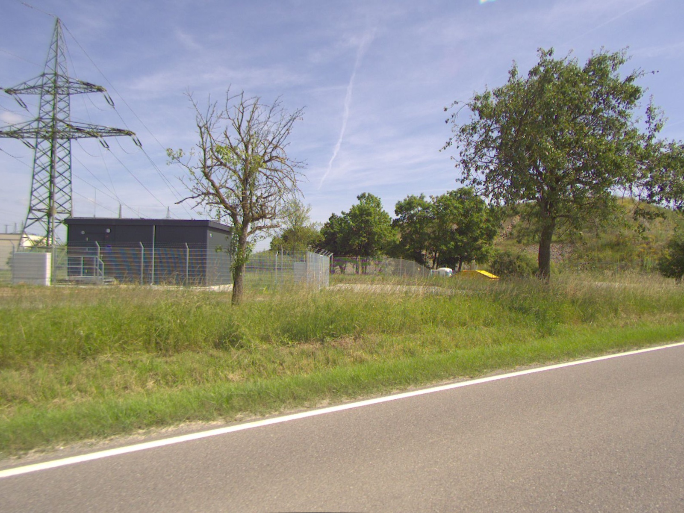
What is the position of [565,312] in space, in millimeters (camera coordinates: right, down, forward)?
(5930, 1431, 11529)

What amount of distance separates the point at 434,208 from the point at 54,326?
49.6 m

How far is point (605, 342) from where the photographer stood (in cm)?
865

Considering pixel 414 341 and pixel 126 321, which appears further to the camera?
pixel 414 341

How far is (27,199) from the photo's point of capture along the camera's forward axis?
124ft

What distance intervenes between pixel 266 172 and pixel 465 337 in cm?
509

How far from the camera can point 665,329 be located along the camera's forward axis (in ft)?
33.1

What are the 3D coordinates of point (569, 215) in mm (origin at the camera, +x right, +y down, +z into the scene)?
(6671, -1170, 12787)

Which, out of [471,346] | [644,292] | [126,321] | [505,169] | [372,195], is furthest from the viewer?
[372,195]

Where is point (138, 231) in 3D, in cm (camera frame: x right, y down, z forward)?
(-1201, -144, 2422)

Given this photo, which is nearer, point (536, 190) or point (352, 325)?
point (352, 325)

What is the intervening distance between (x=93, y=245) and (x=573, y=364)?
22.6 m

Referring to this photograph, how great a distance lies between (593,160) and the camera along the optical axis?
1141cm

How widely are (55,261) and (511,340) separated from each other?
23.0 m

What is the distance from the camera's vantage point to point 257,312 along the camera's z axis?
311 inches

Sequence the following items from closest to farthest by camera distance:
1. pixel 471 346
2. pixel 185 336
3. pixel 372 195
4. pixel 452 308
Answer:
pixel 185 336 < pixel 471 346 < pixel 452 308 < pixel 372 195

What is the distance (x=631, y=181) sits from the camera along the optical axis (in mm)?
12346

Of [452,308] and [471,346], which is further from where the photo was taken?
[452,308]

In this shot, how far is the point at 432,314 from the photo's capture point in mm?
9452

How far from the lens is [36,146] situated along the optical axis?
37960 mm

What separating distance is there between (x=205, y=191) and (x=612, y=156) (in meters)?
11.2

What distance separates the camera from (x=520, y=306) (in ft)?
36.5

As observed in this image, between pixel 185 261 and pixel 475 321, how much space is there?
636 inches
